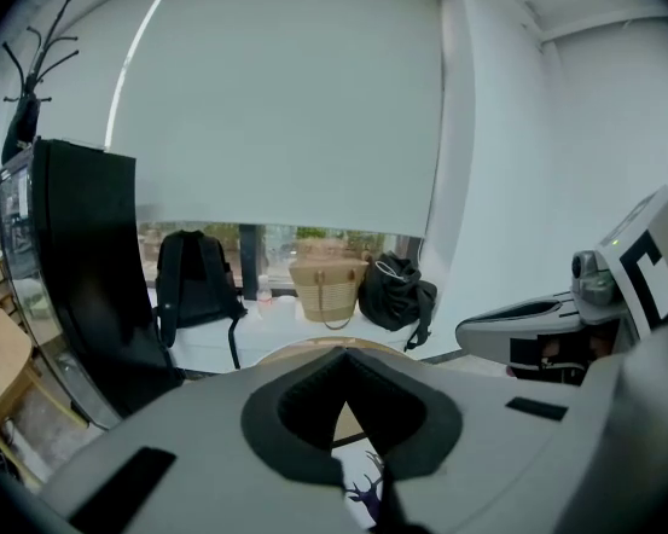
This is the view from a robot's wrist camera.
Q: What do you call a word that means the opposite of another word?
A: A word that means the opposite of another is called an antonym.
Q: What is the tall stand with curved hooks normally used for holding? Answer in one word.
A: Coats
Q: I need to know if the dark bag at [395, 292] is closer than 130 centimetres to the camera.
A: Yes
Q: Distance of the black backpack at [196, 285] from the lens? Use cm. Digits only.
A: 62.6
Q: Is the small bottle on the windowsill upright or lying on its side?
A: Standing upright
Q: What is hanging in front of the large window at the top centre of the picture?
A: A pale roller blind
